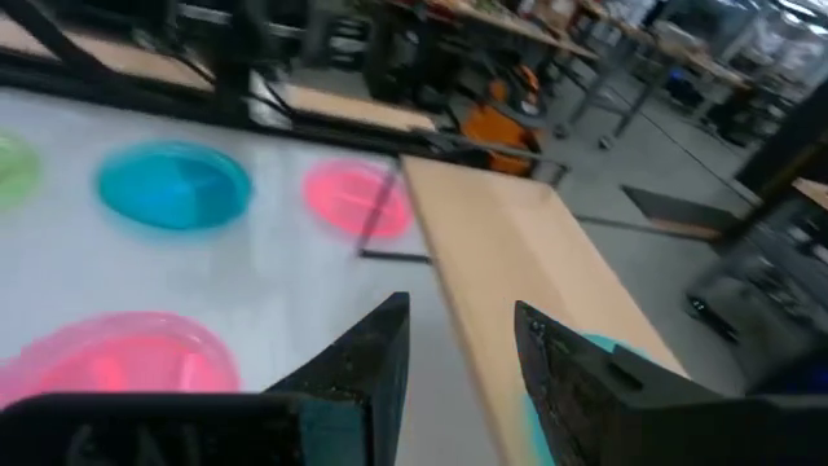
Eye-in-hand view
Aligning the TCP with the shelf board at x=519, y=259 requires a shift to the right.
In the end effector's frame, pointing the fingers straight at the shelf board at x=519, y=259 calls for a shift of 8 cm right and 9 cm down.
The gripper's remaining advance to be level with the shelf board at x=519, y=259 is 24 cm.
